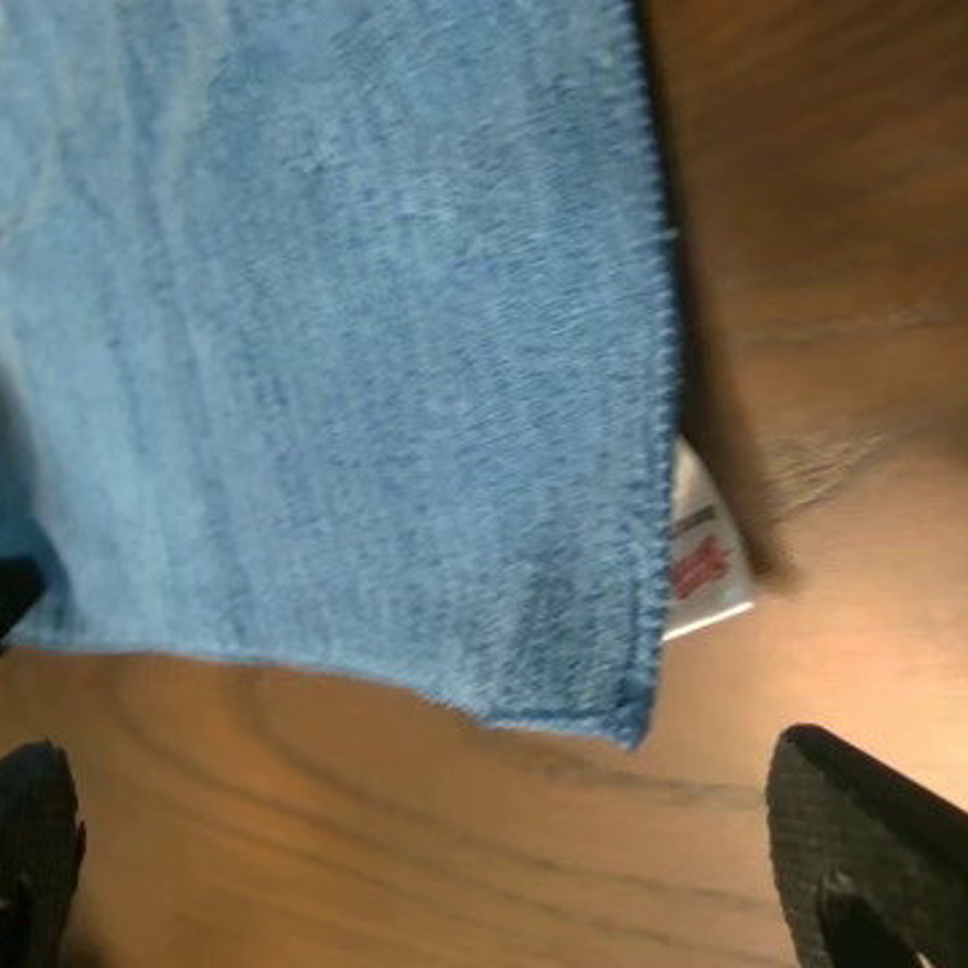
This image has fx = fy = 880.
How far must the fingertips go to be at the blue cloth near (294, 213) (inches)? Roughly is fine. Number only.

6

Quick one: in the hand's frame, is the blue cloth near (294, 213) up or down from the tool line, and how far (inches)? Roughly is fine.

up: 2

